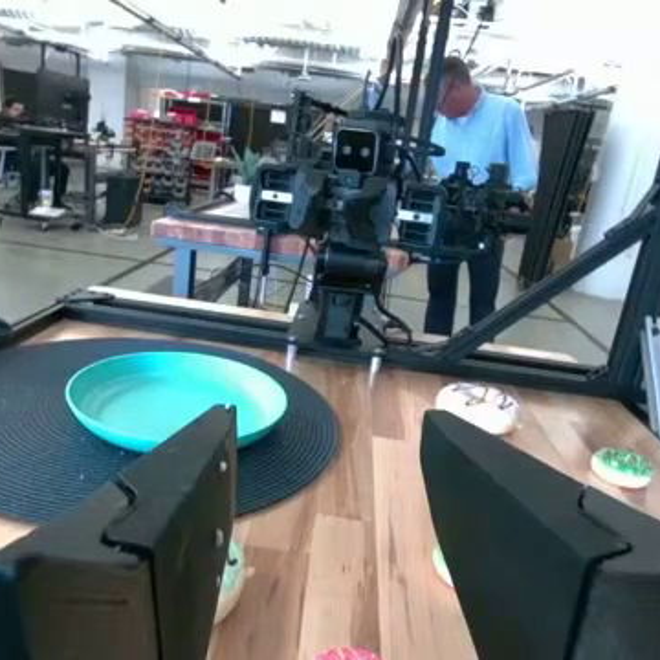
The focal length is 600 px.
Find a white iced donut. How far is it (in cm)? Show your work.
Location: (486, 406)
Edge pixels: (443, 387), (516, 422)
Apparent span = sqrt((516 - 443)**2 + (422 - 387)**2) = 81 px
Actual span ~ 8.2 cm
Distance from the camera = focal length * actual span / apparent span = 600 * 8.2 / 81 = 60.7 cm
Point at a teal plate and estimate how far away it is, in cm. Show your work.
Location: (140, 393)
Edge pixels: (68, 402), (286, 402)
Apparent span = 286 - 68 = 218 px
Actual span ~ 19.6 cm
Distance from the camera = focal length * actual span / apparent span = 600 * 19.6 / 218 = 53.9 cm
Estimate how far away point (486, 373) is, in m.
0.77
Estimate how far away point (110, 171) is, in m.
4.88
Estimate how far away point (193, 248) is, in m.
1.65
